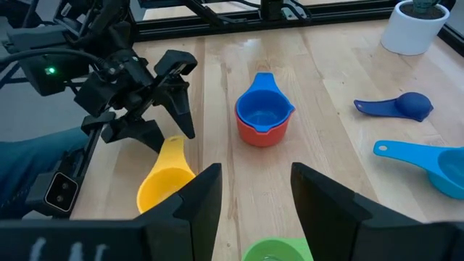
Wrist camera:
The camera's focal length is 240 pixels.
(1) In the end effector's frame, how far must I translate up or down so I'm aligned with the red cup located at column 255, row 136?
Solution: 2.8 inches down.
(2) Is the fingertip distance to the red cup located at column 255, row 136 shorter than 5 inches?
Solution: No.
